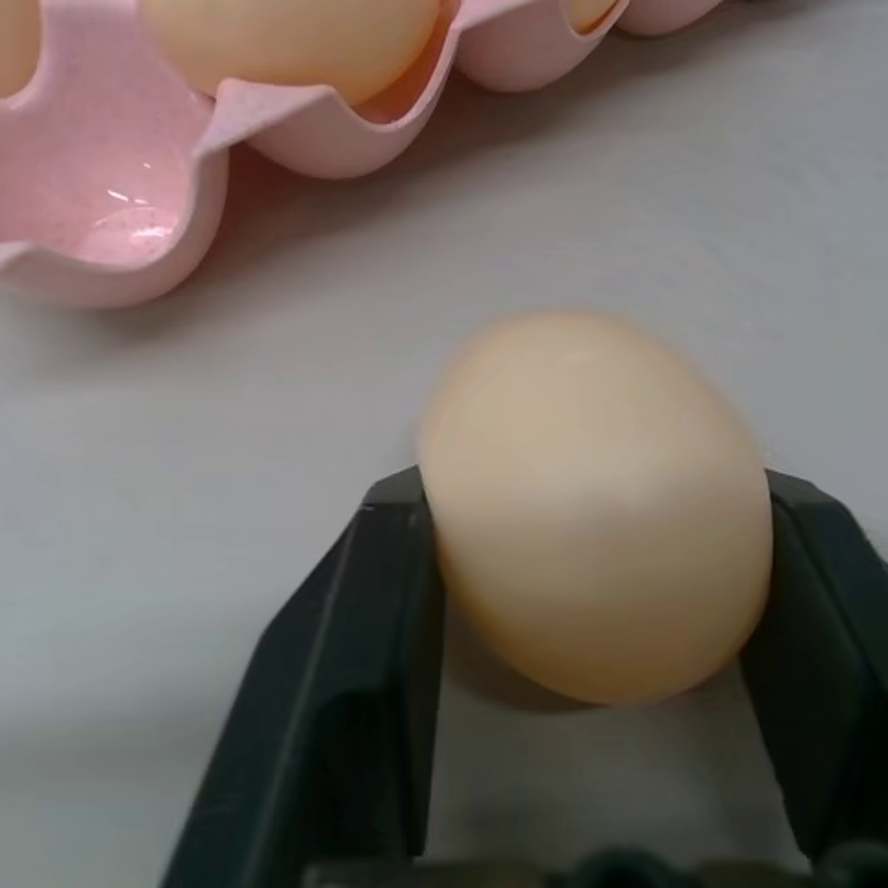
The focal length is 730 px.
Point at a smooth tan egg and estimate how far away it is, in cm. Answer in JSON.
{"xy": [596, 509], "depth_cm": 7.1}
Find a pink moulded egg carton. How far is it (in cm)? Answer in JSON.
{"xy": [84, 202], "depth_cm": 12.1}
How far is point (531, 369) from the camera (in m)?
0.078
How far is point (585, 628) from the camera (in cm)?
7.2
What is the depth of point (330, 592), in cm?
6.9
